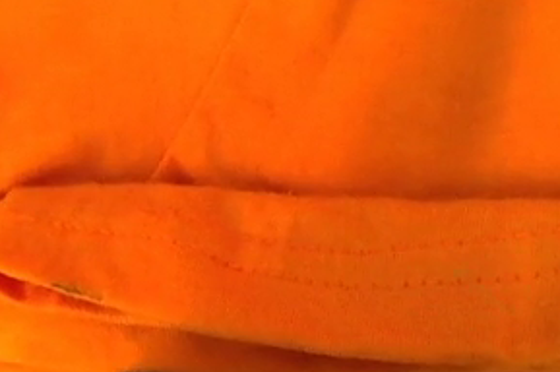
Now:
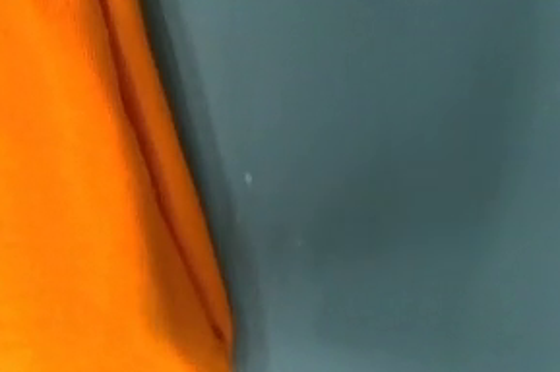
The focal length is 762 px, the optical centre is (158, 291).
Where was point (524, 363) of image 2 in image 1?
out of view
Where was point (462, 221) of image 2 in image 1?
out of view
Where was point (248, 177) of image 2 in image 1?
out of view
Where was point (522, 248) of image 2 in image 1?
out of view
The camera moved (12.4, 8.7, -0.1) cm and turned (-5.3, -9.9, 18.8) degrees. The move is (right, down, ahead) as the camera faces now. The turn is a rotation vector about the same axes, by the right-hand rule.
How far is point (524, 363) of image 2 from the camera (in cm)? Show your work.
Match in image 1: out of view, so can't triangulate
Depth by eye: about 14.0 cm
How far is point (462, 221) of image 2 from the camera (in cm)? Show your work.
Match in image 1: out of view, so can't triangulate
Depth by eye: about 13.2 cm
